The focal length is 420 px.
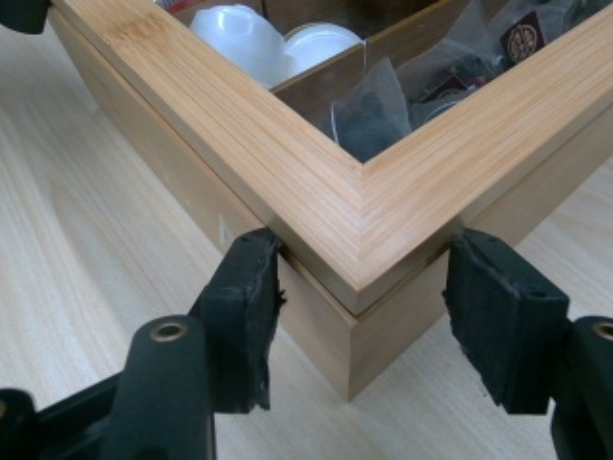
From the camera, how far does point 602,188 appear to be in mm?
201

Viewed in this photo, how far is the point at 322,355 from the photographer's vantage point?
131mm

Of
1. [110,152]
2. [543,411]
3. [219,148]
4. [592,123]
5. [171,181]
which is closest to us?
[543,411]

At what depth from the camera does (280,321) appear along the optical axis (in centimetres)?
16.6

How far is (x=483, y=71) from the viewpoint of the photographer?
0.168 meters

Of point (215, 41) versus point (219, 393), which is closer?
point (219, 393)

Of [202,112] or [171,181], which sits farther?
[171,181]

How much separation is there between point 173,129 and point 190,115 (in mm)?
31

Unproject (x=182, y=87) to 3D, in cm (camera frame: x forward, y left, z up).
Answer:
(11.0, 3.2, 3.7)

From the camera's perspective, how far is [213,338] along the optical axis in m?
0.071

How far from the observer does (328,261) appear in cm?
7.9

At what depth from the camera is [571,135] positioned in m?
0.108

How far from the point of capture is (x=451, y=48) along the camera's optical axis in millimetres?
172

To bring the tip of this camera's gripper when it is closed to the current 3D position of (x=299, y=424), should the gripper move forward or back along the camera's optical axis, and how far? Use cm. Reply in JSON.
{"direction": "forward", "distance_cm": 3.8}

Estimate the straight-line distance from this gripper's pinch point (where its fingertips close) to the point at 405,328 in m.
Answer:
0.032

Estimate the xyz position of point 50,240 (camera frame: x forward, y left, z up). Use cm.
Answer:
(20.5, 12.2, -0.5)

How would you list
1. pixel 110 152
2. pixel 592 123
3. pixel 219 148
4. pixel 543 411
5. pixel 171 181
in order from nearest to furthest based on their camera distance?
pixel 543 411, pixel 219 148, pixel 592 123, pixel 171 181, pixel 110 152

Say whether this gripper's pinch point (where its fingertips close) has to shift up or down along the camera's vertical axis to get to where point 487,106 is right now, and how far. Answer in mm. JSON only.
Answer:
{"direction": "up", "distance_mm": 37}

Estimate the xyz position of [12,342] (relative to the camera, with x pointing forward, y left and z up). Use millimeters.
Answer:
(176, 121, -46)

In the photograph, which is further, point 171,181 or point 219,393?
point 171,181

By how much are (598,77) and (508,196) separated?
0.138 feet

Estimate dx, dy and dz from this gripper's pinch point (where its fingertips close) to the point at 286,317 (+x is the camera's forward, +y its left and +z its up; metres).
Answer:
(0.039, 0.021, -0.025)

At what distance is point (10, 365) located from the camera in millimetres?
170

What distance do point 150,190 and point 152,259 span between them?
43 mm

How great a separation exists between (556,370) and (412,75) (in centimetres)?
14.0

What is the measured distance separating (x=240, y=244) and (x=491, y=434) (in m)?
0.119

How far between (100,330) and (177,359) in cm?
13.6
